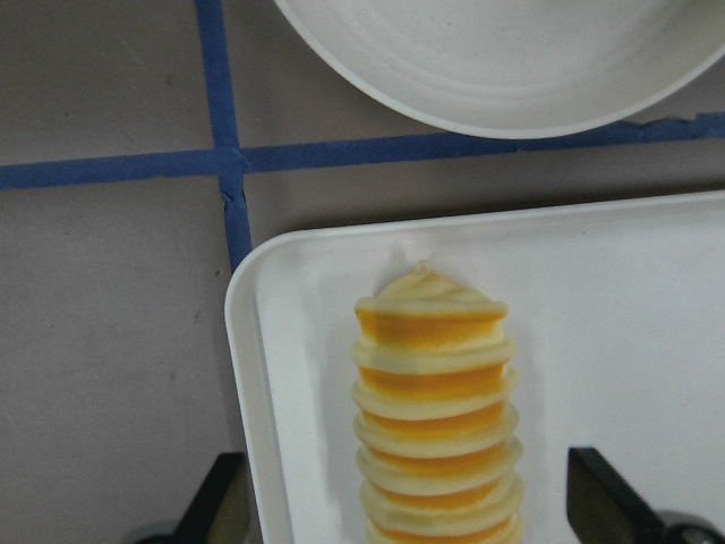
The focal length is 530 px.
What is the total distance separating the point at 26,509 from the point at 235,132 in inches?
8.11

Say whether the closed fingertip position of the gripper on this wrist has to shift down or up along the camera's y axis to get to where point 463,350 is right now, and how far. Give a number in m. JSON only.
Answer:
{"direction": "up", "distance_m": 0.029}

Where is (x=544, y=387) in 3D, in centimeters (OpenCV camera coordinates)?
(8.0, 5.1, 23.4)

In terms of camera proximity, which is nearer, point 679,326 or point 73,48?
point 73,48

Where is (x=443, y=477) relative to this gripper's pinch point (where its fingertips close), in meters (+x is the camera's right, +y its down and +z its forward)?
(0.018, 0.019, 0.036)

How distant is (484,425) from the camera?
0.644ft

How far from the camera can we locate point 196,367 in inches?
9.17

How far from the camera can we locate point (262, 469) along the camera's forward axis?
236mm

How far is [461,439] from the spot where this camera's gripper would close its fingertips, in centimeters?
4.1

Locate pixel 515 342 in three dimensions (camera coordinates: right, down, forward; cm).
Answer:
(6.5, 3.1, 22.8)

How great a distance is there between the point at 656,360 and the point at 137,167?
23.4 cm

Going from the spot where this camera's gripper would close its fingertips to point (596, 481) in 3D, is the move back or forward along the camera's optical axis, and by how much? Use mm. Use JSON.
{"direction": "back", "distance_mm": 34}

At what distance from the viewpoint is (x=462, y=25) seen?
0.642 feet

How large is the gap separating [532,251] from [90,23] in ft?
0.640

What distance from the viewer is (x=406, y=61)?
19.5cm

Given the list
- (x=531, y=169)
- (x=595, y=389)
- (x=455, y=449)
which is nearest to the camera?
(x=455, y=449)

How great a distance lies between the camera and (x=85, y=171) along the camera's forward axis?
0.696 ft

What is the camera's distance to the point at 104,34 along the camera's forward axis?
0.656 ft

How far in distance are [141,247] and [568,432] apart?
0.670 feet

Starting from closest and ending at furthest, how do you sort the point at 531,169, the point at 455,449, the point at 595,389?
the point at 455,449, the point at 531,169, the point at 595,389

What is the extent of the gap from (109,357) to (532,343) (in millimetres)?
185

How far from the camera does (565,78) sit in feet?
0.644

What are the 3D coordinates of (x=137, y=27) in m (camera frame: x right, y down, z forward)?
(-0.086, -0.093, 0.199)

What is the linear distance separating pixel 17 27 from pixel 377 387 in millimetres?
194

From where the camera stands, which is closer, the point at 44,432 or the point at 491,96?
the point at 491,96

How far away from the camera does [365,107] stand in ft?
0.678
